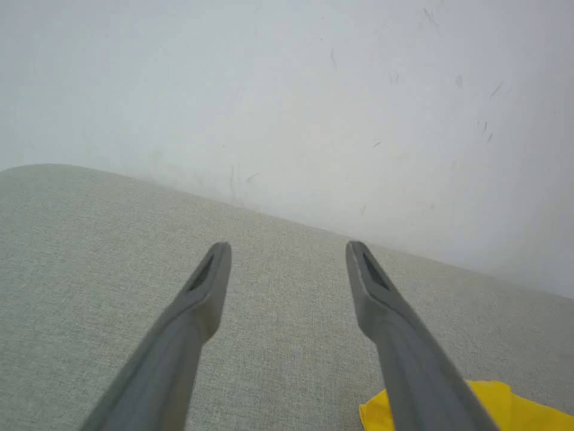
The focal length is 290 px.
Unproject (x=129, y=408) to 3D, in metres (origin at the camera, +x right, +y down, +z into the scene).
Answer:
(-0.030, 0.037, 0.054)

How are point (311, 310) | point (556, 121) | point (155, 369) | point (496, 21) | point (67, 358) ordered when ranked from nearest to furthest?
point (155, 369)
point (67, 358)
point (311, 310)
point (496, 21)
point (556, 121)

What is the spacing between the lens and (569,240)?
569 millimetres

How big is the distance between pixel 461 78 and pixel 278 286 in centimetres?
43.9

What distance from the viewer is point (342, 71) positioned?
0.473 m

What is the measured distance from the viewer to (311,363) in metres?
0.233

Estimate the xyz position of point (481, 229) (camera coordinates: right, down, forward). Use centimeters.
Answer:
(40.1, 2.9, 58.0)

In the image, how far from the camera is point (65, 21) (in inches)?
19.24

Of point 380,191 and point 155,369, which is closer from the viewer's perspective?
point 155,369

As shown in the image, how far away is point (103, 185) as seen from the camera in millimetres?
421

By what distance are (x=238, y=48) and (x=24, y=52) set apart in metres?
0.385

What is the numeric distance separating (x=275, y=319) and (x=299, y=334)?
0.087 ft

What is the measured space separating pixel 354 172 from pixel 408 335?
0.511 metres

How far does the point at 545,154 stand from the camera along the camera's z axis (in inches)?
19.51

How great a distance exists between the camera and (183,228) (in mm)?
360

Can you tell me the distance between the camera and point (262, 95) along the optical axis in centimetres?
50.8

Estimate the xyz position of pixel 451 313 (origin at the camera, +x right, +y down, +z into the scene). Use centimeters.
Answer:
(20.0, 11.9, 33.9)

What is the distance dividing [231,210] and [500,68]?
18.66 inches

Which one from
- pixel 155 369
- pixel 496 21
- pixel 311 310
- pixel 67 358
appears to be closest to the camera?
pixel 155 369

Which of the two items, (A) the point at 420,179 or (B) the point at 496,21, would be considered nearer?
(B) the point at 496,21

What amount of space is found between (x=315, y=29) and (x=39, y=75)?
0.498 meters

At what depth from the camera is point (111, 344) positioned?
212mm

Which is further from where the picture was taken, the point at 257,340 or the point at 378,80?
the point at 378,80
